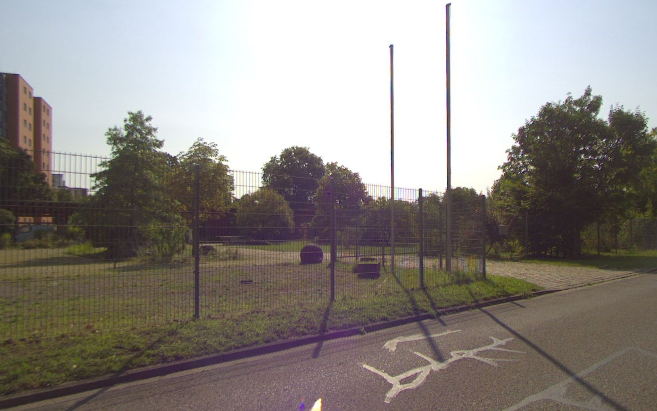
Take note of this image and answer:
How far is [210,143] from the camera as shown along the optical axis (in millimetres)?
22948

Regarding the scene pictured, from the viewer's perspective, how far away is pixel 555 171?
73.7 ft

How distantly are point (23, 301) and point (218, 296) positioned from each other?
143 inches

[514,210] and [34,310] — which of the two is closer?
[34,310]

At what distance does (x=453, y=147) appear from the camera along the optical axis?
11145mm

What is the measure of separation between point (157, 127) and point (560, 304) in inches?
1128

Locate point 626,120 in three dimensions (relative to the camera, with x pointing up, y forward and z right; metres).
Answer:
(4.24, 23.55, 15.53)

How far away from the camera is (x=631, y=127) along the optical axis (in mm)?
23022

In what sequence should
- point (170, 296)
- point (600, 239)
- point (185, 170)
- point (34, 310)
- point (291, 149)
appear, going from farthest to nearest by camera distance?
point (291, 149)
point (600, 239)
point (185, 170)
point (170, 296)
point (34, 310)

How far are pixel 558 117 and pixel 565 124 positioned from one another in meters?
0.69

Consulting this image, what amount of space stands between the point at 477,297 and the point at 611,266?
1034 cm

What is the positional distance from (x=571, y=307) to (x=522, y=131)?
18834mm

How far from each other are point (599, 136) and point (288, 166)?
55.9 m

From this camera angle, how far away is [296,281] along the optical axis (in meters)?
11.5

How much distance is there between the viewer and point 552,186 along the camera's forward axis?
77.1 ft

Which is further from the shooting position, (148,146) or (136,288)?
(148,146)

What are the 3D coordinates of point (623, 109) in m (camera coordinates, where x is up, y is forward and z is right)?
(4.73, 23.18, 15.11)

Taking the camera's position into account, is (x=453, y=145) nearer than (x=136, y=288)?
No

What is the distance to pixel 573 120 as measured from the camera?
75.2 feet

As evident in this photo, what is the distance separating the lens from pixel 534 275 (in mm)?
12892

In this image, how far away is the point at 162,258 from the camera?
2179 centimetres

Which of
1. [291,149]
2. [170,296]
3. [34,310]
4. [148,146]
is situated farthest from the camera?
[291,149]

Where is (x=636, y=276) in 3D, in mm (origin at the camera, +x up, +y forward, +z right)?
(-2003, 12949, 8940)
